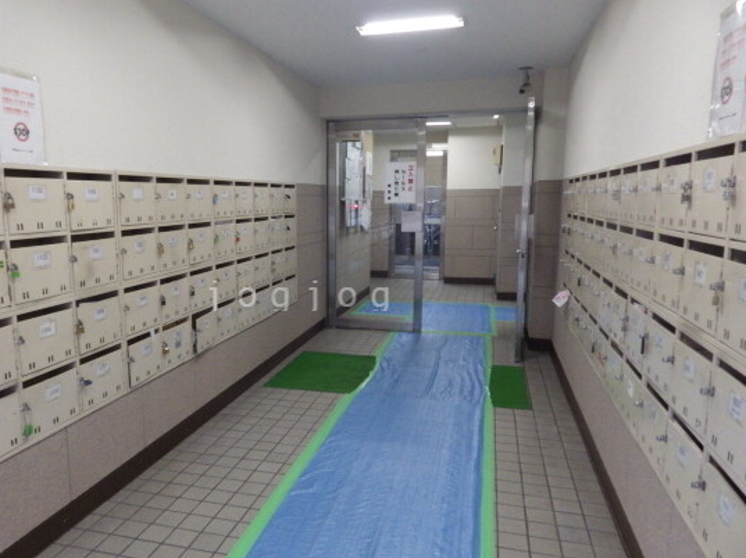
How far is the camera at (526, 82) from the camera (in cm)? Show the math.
Edges: (525, 66), (525, 94)
True size ≈ 23.6 cm
Size in the image = 94 - 66 = 28 px
Focal length ≈ 560 px
Depth = focal length × true size / size in the image = 560 × 23.6 / 28 = 472.0 cm
